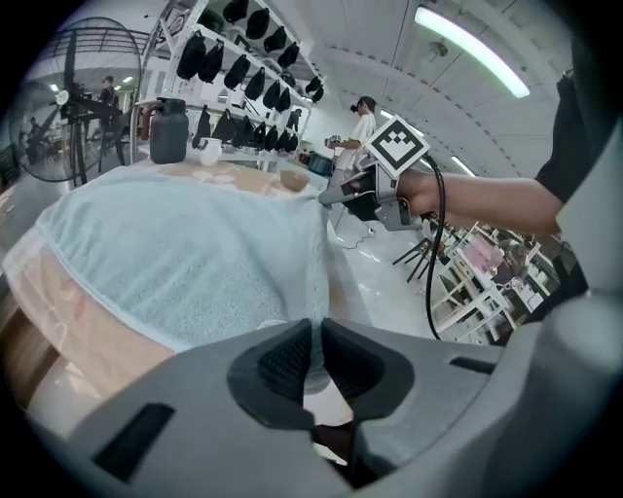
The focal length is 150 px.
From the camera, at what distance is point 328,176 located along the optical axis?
1.629 meters

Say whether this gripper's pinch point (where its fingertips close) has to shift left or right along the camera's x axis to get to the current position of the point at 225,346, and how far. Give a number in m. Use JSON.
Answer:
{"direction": "left", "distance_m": 0.053}

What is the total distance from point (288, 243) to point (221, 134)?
3.841ft

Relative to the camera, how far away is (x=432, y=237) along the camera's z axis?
1696mm

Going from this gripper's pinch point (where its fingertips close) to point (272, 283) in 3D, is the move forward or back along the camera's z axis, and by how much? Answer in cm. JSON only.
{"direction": "forward", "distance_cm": 7.1}

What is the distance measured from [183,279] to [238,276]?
0.065 m

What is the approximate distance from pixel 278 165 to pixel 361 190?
5.627 feet

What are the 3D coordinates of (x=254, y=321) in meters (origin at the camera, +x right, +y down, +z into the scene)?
(-0.064, 0.081, 0.144)

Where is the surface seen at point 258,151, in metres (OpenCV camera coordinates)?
(-0.569, -0.998, 1.321)

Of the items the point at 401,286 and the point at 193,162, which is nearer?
the point at 193,162

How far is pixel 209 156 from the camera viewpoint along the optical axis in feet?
1.335

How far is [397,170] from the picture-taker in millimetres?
165

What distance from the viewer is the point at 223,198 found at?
272 mm

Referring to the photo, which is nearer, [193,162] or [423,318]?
[193,162]

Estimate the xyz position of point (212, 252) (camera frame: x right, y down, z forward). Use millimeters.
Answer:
(-136, 8, 177)

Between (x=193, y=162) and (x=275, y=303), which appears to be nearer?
(x=275, y=303)

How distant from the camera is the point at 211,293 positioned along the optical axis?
139 mm

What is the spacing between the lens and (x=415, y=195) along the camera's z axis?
188 mm

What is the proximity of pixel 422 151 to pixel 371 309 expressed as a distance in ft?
4.646

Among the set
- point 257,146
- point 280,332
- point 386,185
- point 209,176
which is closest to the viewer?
point 280,332

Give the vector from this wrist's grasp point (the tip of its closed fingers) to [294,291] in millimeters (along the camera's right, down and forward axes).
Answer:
(-32, 4, 74)

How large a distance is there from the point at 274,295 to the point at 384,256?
234.8 cm

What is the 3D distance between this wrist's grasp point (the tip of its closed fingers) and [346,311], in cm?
9.4

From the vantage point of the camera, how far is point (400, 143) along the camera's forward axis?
0.152 metres

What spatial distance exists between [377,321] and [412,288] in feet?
3.209

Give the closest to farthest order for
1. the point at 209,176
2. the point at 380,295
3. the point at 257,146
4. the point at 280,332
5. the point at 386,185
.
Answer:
the point at 280,332 → the point at 386,185 → the point at 209,176 → the point at 257,146 → the point at 380,295

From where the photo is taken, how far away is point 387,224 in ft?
0.731
